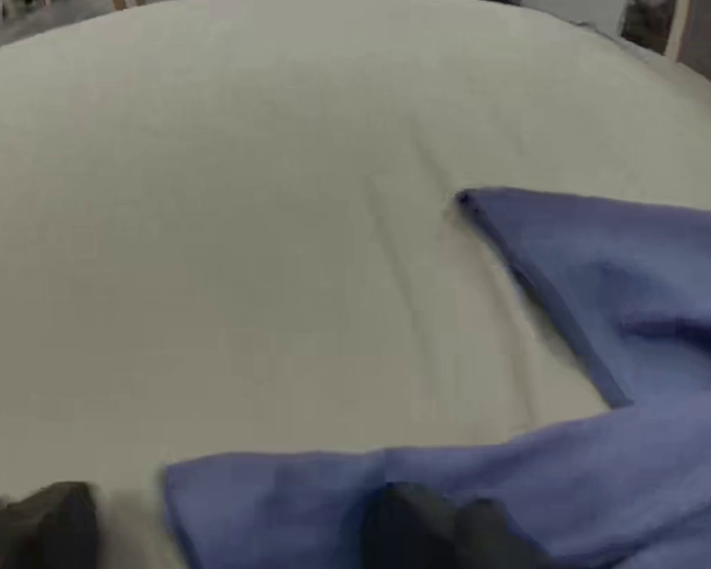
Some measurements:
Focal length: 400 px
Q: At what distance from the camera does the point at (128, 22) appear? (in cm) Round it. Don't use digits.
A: forty-four centimetres
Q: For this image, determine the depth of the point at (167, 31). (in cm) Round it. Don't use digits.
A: thirty-seven centimetres
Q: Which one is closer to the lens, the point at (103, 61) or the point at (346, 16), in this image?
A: the point at (103, 61)
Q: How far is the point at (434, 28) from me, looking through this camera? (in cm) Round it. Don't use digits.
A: forty centimetres
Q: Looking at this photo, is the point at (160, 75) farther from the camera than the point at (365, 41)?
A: no
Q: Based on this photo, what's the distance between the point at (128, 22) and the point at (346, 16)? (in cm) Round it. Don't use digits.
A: thirty-two centimetres
